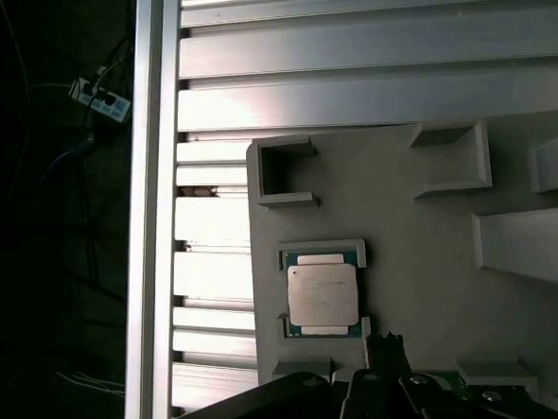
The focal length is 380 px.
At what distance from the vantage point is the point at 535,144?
0.730ft

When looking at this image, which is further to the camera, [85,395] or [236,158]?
[85,395]

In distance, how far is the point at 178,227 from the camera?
0.274 metres

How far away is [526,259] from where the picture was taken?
167mm

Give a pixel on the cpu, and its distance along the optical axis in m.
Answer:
[322,296], 0.230 m

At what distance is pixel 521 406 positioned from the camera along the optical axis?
9.1 centimetres

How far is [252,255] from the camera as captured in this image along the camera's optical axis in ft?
0.829

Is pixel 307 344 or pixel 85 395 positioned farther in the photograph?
pixel 85 395

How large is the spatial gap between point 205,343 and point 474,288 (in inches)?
7.06

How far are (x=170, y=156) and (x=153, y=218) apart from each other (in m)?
0.047

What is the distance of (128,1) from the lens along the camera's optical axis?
1336mm

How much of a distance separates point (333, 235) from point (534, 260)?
111 mm

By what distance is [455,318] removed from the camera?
0.226m

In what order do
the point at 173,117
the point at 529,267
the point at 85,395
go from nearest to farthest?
1. the point at 529,267
2. the point at 173,117
3. the point at 85,395

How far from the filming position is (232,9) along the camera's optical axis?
0.275 meters

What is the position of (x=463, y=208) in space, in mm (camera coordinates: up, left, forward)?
(1, -113, 228)

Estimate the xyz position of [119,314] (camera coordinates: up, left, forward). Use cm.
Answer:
(-35.8, 54.4, 126.4)

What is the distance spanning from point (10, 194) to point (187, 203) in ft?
4.829
